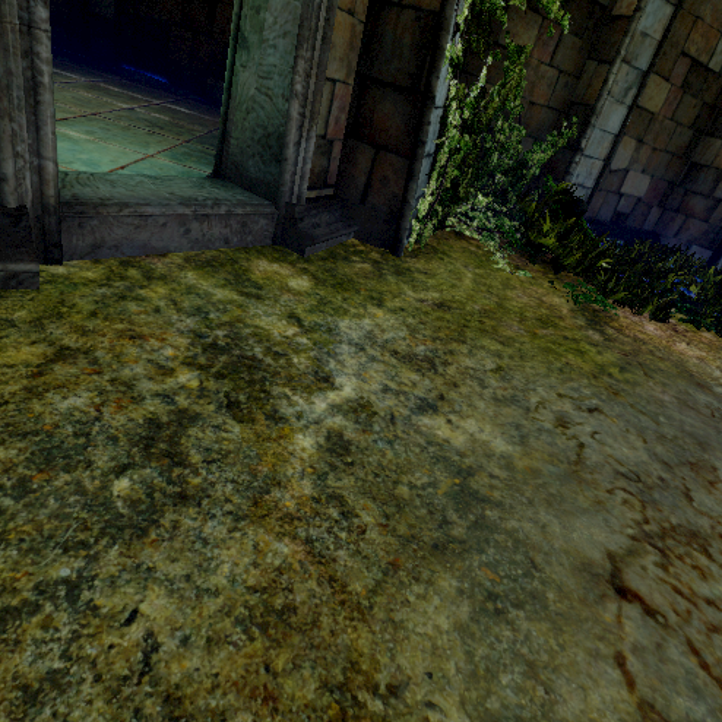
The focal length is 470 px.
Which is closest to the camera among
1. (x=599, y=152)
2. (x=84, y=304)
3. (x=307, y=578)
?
(x=307, y=578)

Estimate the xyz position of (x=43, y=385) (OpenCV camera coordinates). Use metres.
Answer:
(-1.25, 0.09, 1.83)

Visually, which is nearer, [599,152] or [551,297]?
[551,297]

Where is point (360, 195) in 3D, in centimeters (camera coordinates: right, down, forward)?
(-1, -157, 435)

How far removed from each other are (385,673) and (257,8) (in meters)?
3.96

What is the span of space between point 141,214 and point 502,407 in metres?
2.47

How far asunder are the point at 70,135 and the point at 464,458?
5012mm

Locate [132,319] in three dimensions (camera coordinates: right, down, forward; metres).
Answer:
(-1.19, -0.22, 2.42)

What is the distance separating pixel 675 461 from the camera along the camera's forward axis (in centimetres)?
252

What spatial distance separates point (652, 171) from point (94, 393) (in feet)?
31.1

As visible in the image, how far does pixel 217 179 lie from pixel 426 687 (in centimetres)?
380

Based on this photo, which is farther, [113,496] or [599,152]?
[599,152]

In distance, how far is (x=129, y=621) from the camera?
1.17 meters

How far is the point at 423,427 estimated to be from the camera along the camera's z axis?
2271 millimetres

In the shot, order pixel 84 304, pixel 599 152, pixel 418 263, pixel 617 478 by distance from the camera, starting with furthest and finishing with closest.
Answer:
pixel 599 152
pixel 418 263
pixel 84 304
pixel 617 478

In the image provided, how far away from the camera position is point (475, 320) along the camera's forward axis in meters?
3.55

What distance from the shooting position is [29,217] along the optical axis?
2.43 metres

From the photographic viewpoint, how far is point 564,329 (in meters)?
3.73

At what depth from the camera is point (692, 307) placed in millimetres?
5016

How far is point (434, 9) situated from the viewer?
11.6ft

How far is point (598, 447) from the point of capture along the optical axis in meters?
2.42

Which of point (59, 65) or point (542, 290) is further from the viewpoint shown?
point (59, 65)

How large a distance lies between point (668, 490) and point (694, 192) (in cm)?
866
